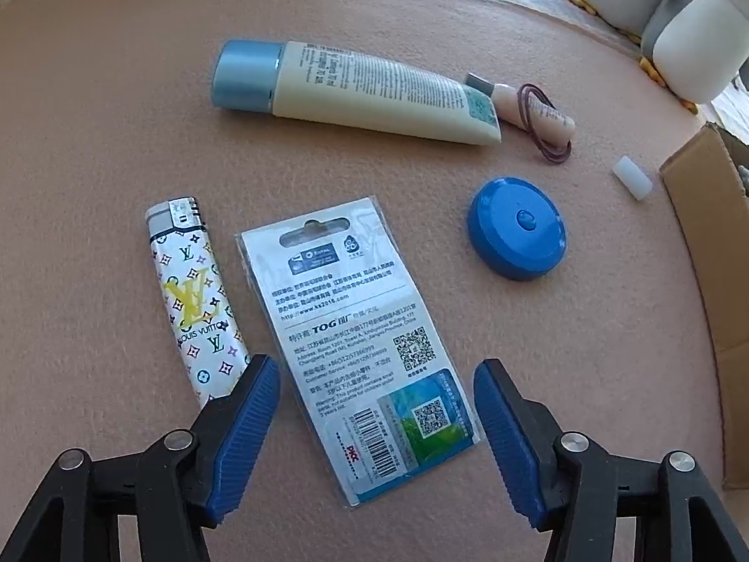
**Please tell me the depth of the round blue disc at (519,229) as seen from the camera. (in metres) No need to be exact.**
That's 0.17 metres.

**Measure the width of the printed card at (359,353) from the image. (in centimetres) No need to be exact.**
6 centimetres wide.

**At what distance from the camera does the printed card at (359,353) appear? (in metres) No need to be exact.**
Approximately 0.14 metres.

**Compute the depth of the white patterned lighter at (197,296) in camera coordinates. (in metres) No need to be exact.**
Approximately 0.13 metres.

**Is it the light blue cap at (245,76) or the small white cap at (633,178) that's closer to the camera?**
The light blue cap is nearer.

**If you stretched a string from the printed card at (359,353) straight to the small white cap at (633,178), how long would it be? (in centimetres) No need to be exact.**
About 21 centimetres.

